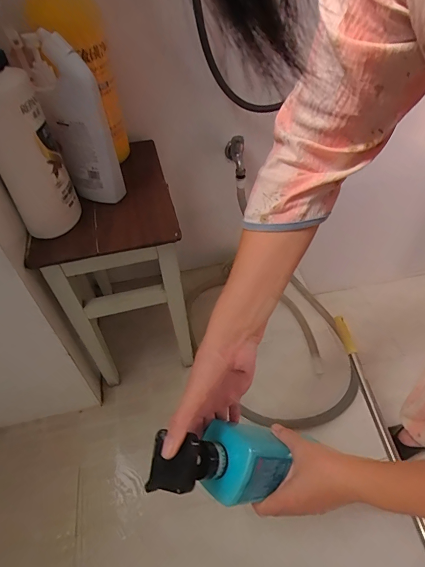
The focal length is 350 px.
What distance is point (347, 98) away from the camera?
11.60 inches

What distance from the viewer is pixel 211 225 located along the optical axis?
0.94m

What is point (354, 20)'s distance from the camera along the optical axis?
25.8 centimetres

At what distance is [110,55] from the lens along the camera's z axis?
57.4 cm

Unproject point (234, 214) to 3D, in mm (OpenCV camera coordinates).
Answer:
(62, -193, 981)

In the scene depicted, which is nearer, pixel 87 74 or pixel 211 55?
pixel 87 74

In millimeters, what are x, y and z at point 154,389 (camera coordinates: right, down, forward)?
(-127, 232, 772)

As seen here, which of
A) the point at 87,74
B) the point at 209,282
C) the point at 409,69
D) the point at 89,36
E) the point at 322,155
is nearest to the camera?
the point at 409,69

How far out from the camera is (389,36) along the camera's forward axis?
0.25m

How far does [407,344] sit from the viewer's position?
113.5 cm

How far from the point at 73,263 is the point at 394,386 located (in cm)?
97.4

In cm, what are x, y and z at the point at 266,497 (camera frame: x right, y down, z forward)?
(6.1, 24.5, 40.4)

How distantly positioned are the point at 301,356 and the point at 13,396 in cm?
60.9

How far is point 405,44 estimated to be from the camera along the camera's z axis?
0.825ft

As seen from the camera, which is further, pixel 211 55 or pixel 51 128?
pixel 211 55

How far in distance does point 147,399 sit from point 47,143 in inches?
20.93

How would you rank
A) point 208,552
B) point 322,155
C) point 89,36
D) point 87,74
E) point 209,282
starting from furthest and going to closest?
point 209,282 > point 208,552 > point 89,36 > point 87,74 > point 322,155

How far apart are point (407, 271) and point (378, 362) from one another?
372 millimetres

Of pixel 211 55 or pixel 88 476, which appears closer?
pixel 211 55

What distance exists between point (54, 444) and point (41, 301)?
36.9cm

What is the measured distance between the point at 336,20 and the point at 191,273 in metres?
0.73

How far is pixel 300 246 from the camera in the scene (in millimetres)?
374

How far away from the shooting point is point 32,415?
2.433 feet
